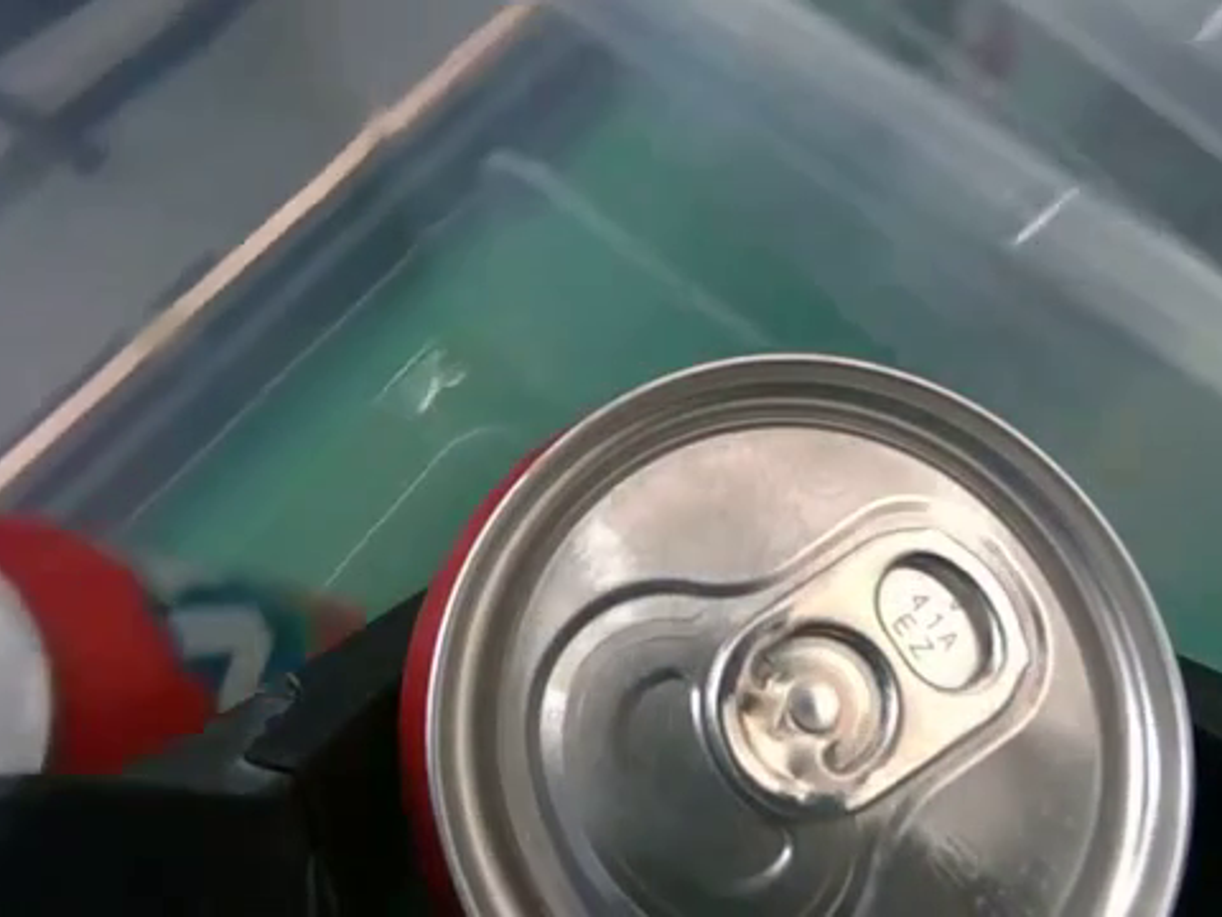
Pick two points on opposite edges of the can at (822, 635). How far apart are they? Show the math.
Actual size ≈ 6.0 cm
Opposite edges: (416, 635), (1164, 635)
Size in the image = 1164 - 416 = 748 px
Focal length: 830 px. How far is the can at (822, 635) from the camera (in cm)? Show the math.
Depth = focal length · actual size / size in the image = 830 · 6.0 / 748 = 6.7 cm
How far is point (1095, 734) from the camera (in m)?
0.063
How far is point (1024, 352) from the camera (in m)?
0.222
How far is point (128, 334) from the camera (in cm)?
23.2
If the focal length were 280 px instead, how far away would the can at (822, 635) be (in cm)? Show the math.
Depth = focal length · actual size / size in the image = 280 · 6.0 / 748 = 2.2 cm
